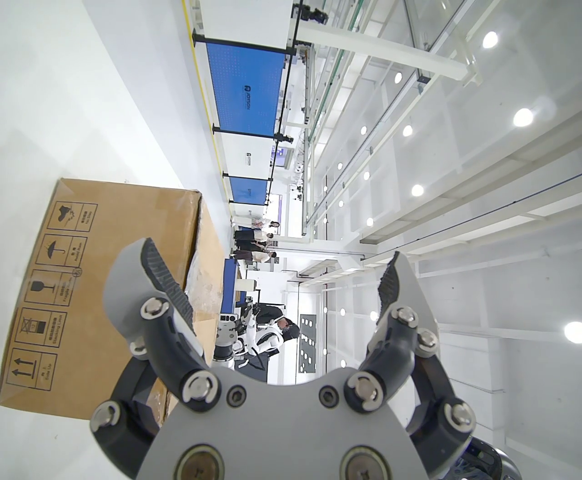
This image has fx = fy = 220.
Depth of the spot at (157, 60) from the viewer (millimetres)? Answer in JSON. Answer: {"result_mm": 1618}
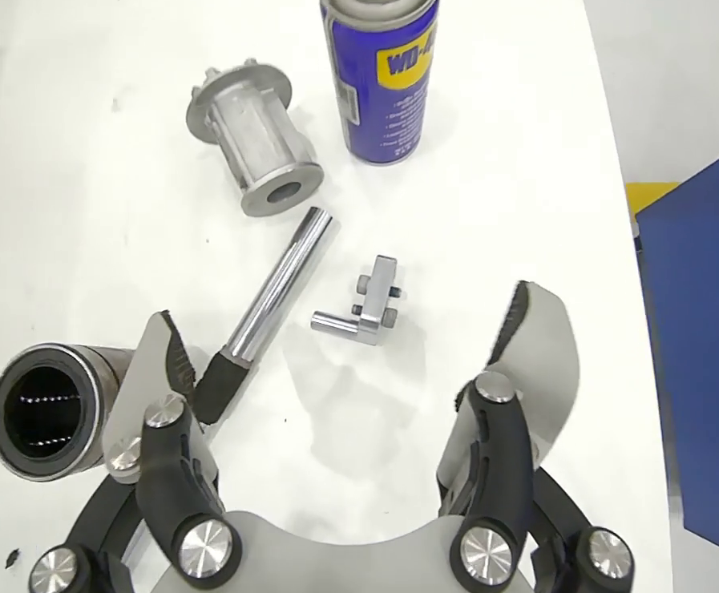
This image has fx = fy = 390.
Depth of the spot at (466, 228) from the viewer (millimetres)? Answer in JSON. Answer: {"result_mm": 206}
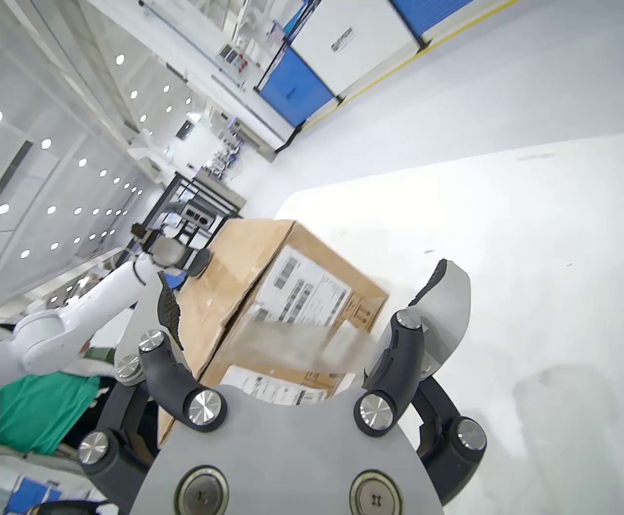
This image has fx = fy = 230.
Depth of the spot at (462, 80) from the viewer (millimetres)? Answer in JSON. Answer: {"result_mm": 1518}
